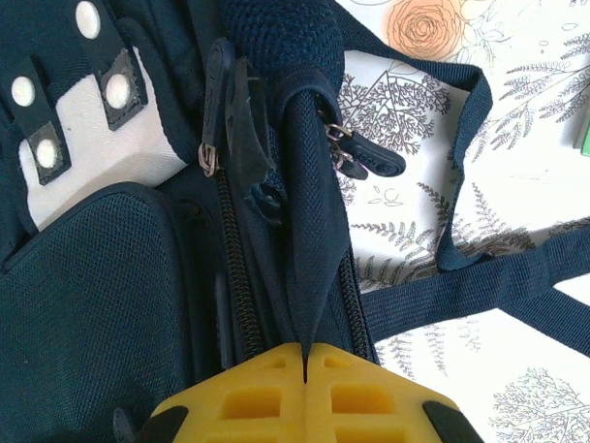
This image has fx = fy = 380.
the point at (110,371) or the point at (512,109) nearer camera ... the point at (110,371)
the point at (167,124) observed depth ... 16.9 centimetres
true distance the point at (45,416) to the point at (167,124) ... 16.3 centimetres
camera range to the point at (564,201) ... 19.2 centimetres
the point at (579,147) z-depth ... 18.8 centimetres
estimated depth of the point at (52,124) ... 19.8 centimetres
